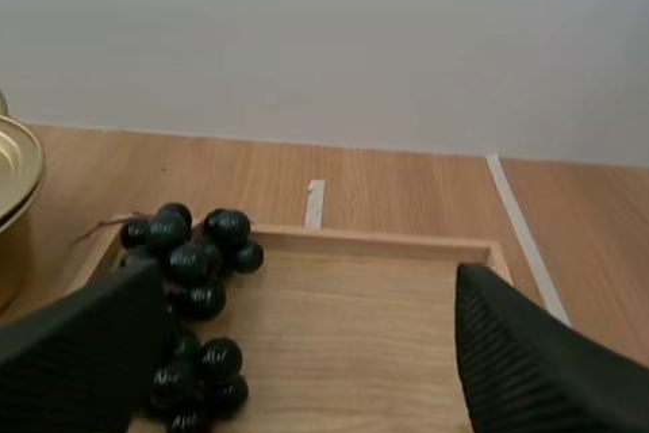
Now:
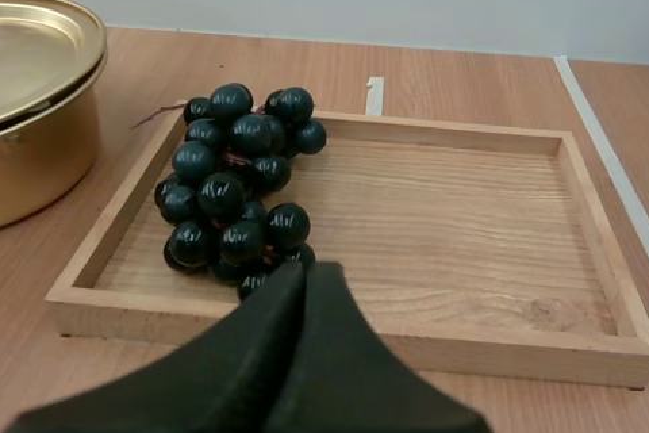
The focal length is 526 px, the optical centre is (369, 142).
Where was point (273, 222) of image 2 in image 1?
[205, 359]
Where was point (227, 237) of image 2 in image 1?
[158, 379]
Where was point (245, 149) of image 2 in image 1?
[181, 277]
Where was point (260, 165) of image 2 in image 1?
[195, 295]
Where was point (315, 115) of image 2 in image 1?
[254, 230]
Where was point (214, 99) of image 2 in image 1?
[151, 227]
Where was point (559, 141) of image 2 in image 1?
[487, 250]
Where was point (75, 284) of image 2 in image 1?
out of view
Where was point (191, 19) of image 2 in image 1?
[135, 119]
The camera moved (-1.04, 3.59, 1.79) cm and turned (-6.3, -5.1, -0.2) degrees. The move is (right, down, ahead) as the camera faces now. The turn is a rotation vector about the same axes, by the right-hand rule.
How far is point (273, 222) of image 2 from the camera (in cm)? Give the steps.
Match in image 1: (205, 359)
Lens distortion: small
With the camera's turn undone = (205, 359) rotated by (6.3, 5.1, 0.2) degrees = (260, 289)
Parallax in y = 289 - 222 = 67 px
Pixels from centre = 289 - 142 = 147 px
Depth = (focal length * move down - pixels from centre * move ahead) / parallax = (526 * 3.59 - 147 * 1.79) / 67 = (1888.34 - 263.13) / 67 = 1625.21 / 67 = 24.3 cm
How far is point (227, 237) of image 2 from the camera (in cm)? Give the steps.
Match in image 1: (158, 379)
Lens distortion: small
With the camera's turn undone = (158, 379) rotated by (6.3, 5.1, 0.2) degrees = (217, 306)
Parallax in y = 306 - 237 = 69 px
Pixels from centre = 306 - 142 = 164 px
Depth = (focal length * move down - pixels from centre * move ahead) / parallax = (526 * 3.59 - 164 * 1.79) / 69 = (1888.34 - 293.56) / 69 = 1594.78 / 69 = 23.1 cm
